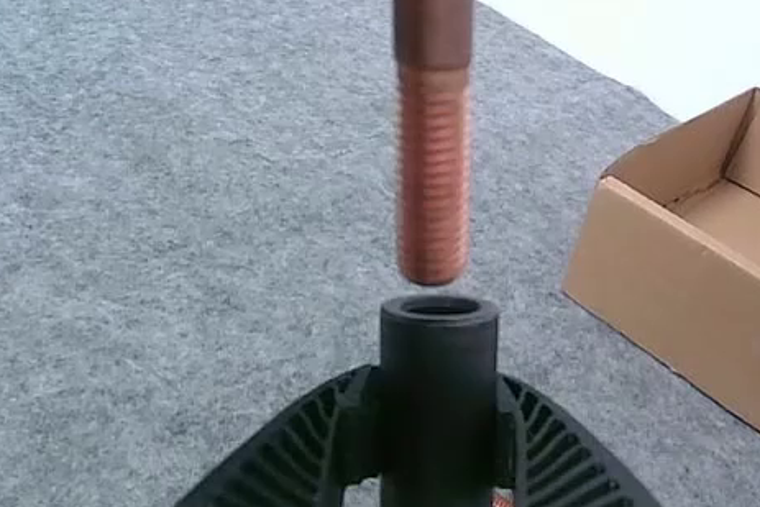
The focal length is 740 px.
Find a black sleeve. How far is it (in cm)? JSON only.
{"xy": [439, 343], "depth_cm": 11.6}
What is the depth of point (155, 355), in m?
0.283
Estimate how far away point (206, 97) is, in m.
0.429
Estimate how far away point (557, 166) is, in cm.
45.1
